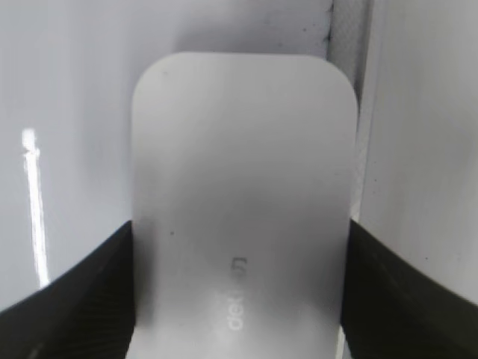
**Question:** How should the jaws travel relative to themselves to get to the eraser at (243, 187)?
**Answer:** right: 0.1 cm / up: 2.7 cm / back: 1.3 cm

